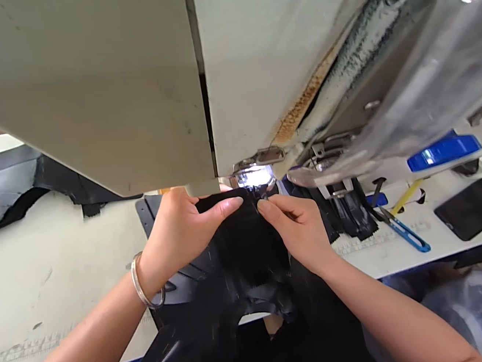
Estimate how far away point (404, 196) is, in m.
0.466
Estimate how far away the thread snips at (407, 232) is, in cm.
43.5
